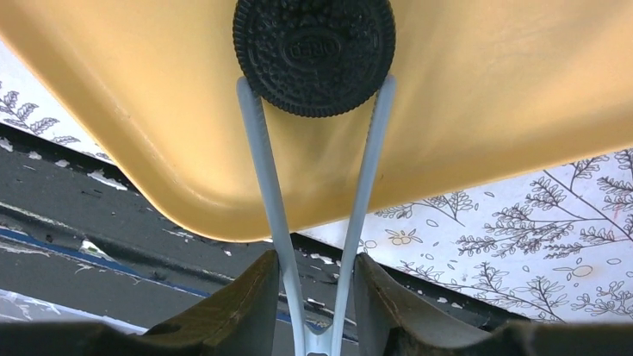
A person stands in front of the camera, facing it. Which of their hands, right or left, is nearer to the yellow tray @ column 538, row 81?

Left.

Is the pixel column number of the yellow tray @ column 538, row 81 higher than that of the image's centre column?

Yes.

